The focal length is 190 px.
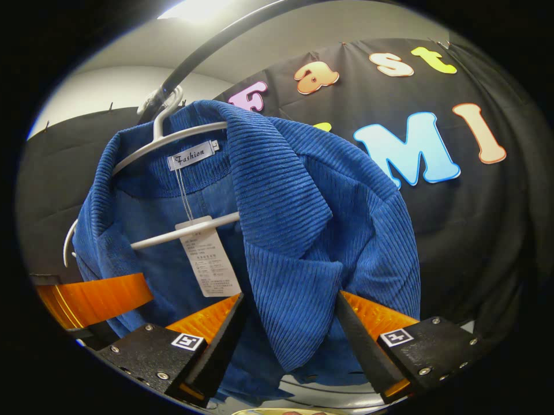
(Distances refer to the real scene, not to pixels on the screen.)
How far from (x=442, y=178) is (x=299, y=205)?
2.230ft

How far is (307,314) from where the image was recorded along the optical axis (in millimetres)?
119

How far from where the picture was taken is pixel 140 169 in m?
0.151

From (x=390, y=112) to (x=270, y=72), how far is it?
0.676 metres

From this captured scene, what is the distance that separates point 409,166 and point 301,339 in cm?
67.7

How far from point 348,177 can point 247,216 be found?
0.085 m

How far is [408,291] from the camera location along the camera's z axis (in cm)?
11.7

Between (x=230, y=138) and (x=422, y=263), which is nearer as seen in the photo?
(x=230, y=138)

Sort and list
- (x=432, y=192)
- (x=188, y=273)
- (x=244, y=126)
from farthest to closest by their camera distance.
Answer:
(x=432, y=192) > (x=188, y=273) > (x=244, y=126)

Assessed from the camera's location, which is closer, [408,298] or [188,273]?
[408,298]

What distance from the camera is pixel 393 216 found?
0.419ft

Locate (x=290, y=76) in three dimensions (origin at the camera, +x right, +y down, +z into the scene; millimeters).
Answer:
(53, -752, 713)

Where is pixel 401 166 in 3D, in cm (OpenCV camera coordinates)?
(44.2, -17.2, 54.1)

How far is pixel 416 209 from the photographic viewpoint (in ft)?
1.729

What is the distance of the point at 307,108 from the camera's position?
702mm

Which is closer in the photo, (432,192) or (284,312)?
(284,312)

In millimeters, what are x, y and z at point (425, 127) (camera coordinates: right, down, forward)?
(547, -349, 461)

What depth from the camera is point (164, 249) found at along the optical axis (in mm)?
167

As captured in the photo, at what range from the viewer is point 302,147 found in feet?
0.457

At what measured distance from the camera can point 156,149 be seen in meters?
0.146

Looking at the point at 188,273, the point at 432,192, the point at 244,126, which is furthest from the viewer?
the point at 432,192

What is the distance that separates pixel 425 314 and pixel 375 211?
34.07 inches

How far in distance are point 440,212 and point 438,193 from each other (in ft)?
0.254
